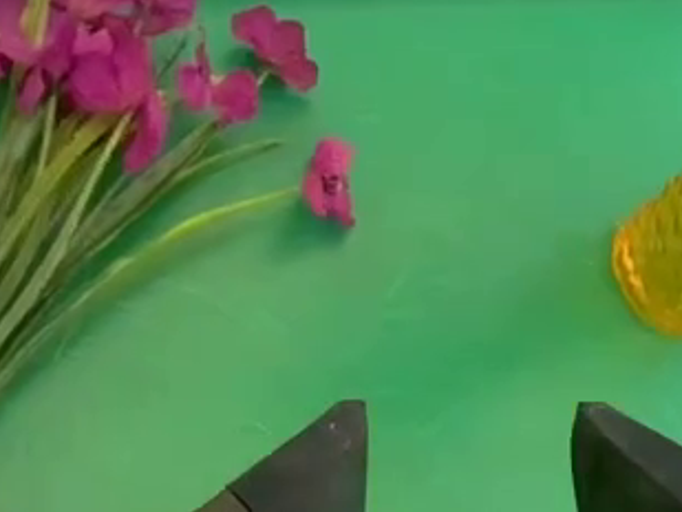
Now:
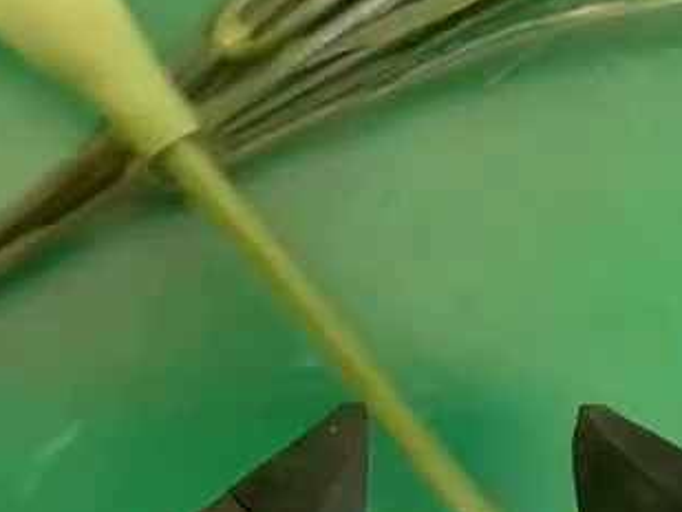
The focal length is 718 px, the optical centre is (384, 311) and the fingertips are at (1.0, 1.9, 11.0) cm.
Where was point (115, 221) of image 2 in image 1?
out of view
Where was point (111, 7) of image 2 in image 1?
out of view
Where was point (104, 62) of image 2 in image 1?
out of view
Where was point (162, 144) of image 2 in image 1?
out of view
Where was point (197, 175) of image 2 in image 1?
out of view
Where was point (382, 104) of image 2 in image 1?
out of view
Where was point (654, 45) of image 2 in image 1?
[143, 287]
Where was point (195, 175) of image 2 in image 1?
out of view
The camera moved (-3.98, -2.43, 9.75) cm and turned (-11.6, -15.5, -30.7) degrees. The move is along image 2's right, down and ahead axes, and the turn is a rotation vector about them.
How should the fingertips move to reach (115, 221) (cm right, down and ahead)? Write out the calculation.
Same point in image 1: out of view, so can't triangulate
Depth ~ 10.5 cm
Right of the camera = (x - centre x) * depth / focal length = (115 - 384) * 10.5 / 718 = -3.9 cm
Down from the camera = (y - centre y) * depth / focal length = (221 - 311) * 10.5 / 718 = -1.3 cm
From the fingertips = (right, down, depth) - fingertips = (-3.9, -1.3, 10.5) - (1.0, 1.9, 11.0) = (-4.9, -3.2, -0.5) cm
Between the fingers? no
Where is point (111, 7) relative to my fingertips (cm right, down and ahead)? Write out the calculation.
Same point in image 1: out of view, so can't triangulate
Depth ~ 9.6 cm
Right of the camera = (x - centre x) * depth / focal length = (111 - 384) * 9.6 / 718 = -3.7 cm
Down from the camera = (y - centre y) * depth / focal length = (7 - 311) * 9.6 / 718 = -4.1 cm
From the fingertips = (right, down, depth) - fingertips = (-3.7, -4.1, 9.6) - (1.0, 1.9, 11.0) = (-4.7, -6.0, -1.4) cm
Between the fingers? no
